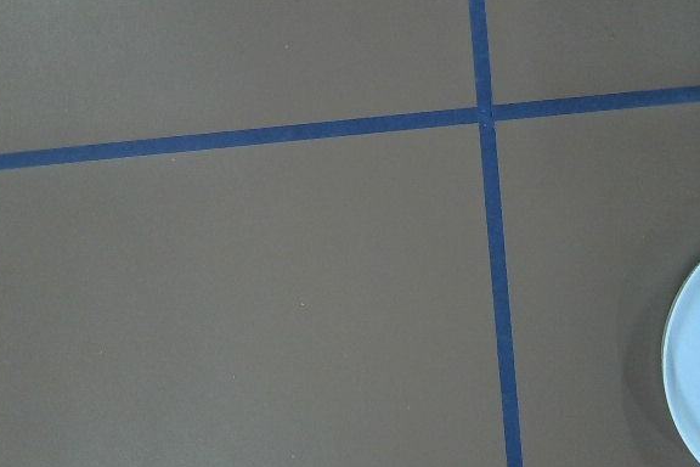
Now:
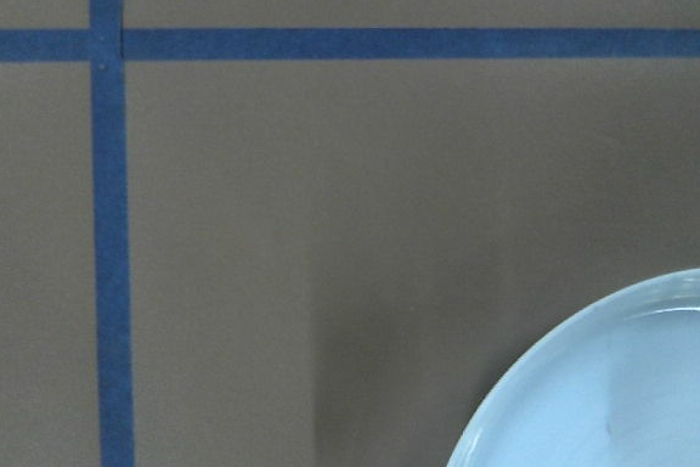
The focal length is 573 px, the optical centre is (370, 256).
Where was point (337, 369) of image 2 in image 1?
[607, 267]
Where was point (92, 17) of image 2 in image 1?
[478, 101]
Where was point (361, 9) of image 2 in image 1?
[612, 83]
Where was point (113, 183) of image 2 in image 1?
[493, 181]
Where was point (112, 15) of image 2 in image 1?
[488, 98]
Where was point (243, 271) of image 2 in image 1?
[558, 221]
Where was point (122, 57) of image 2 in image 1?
[493, 119]
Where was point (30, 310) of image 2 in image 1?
[457, 245]
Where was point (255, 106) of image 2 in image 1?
[560, 137]
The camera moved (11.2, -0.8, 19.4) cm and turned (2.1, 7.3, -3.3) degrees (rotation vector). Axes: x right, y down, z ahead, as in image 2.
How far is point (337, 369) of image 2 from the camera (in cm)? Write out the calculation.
In image 1: (607, 267)
Lens distortion: small
Corrected for the turn = (607, 267) rotated by (-2.1, -7.3, 3.3) degrees = (524, 298)
Disparity in x = 524 − 337 = 187 px
Pixels from centre = 524 − 370 = 154 px
Depth = (focal length × move right − pixels from centre × move ahead) ÷ disparity = (573 × 11.2 − 154 × 19.4) ÷ 187 = (6417.6 − 2987.6) ÷ 187 = 3430 ÷ 187 = 18.3 cm
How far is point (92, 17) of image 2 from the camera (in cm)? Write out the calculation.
In image 1: (478, 101)
Lens distortion: small
Corrected for the turn = (478, 101) rotated by (-2.1, -7.3, 3.3) degrees = (411, 130)
Disparity in x = 411 − 92 = 319 px
Pixels from centre = 411 − 370 = 41 px
Depth = (focal length × move right − pixels from centre × move ahead) ÷ disparity = (573 × 11.2 − 41 × 19.4) ÷ 319 = (6417.6 − 795.4) ÷ 319 = 5622.2 ÷ 319 = 17.6 cm
